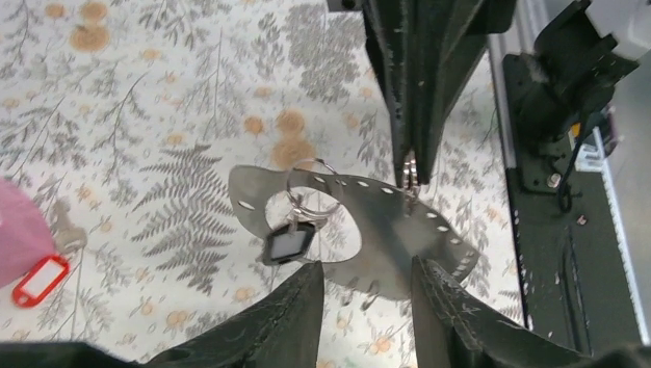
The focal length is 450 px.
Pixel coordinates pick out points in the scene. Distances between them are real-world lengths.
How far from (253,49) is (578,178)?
1.335 ft

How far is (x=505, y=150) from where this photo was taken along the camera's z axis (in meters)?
0.51

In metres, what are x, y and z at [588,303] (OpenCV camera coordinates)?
(0.266, 0.120, 0.420)

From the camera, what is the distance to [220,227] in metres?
0.43

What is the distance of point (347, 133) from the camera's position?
49.7 cm

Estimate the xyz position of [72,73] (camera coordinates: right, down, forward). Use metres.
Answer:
(-0.264, -0.115, 0.505)

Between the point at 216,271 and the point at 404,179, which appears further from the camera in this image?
the point at 216,271

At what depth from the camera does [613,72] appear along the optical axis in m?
0.40

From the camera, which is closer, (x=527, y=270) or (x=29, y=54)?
(x=527, y=270)

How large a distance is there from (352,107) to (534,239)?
0.810 ft

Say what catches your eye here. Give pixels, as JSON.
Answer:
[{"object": "keyring", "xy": [336, 196]}, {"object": "small metal ring", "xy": [308, 189]}]

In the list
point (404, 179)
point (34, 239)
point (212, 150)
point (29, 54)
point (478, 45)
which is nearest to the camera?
point (404, 179)

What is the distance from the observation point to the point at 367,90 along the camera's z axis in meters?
0.53

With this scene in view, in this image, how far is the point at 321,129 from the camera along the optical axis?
498 millimetres

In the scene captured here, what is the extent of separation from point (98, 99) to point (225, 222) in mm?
194

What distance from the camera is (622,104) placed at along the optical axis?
1.809 feet

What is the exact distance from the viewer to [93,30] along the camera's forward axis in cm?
53.5

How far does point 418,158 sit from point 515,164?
397mm
